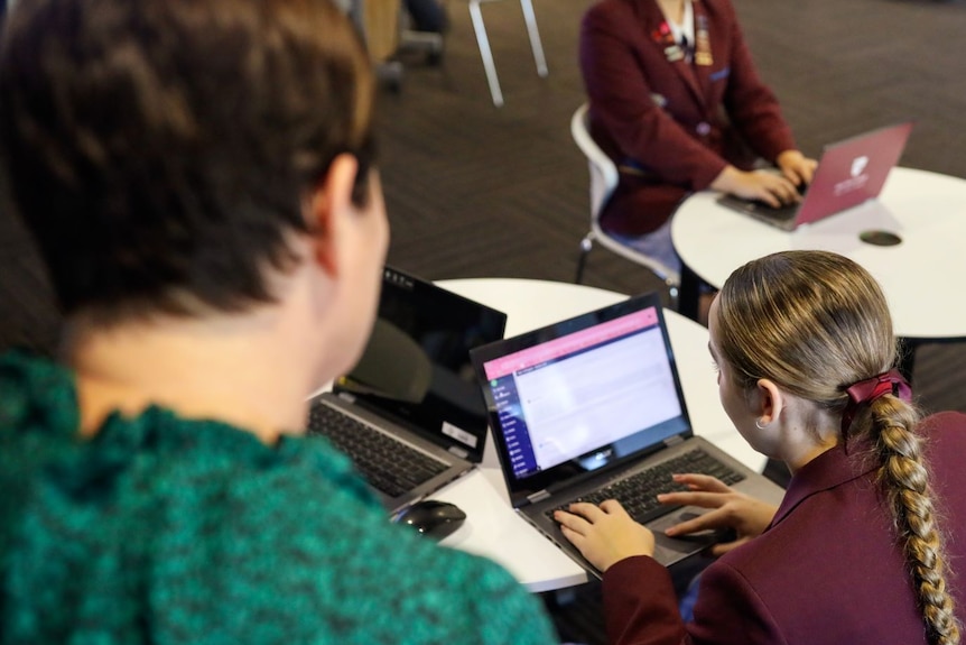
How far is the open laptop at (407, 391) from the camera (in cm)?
149.6
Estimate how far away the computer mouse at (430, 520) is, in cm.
129.9
